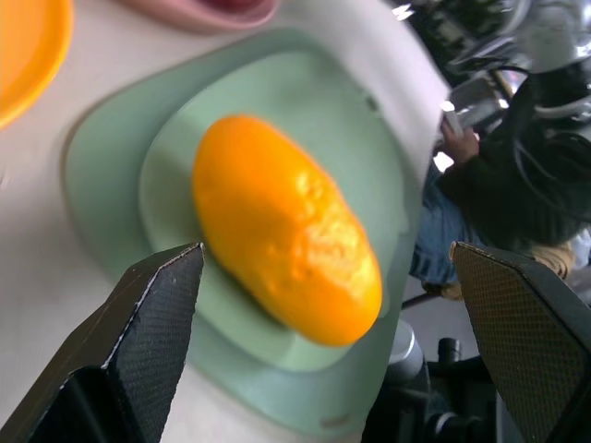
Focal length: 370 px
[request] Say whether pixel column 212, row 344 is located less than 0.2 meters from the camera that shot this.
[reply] yes
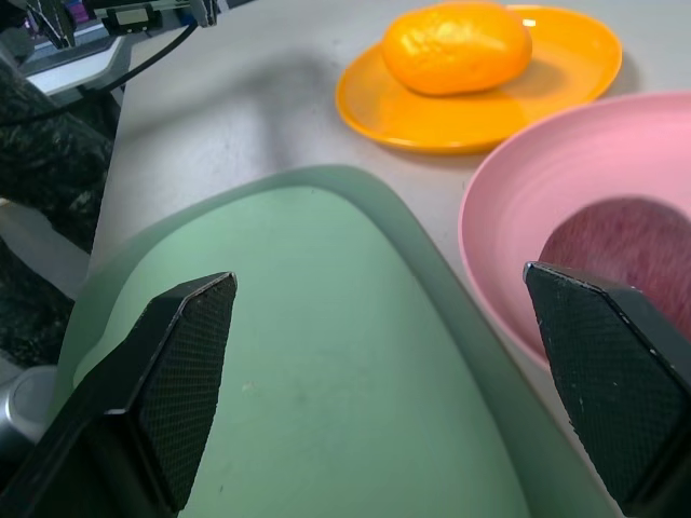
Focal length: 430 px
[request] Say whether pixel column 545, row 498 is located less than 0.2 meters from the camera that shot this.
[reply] yes
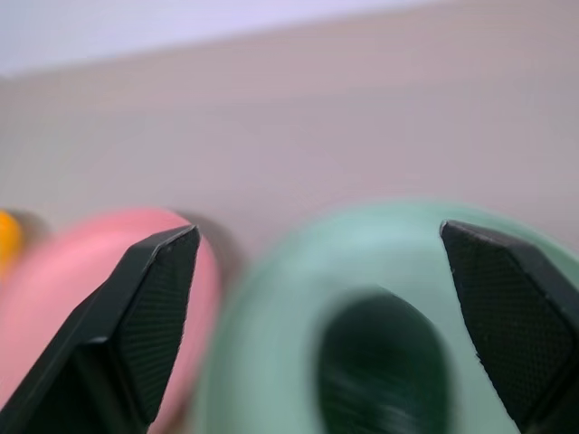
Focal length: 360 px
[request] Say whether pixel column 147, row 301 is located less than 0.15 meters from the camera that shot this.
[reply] yes
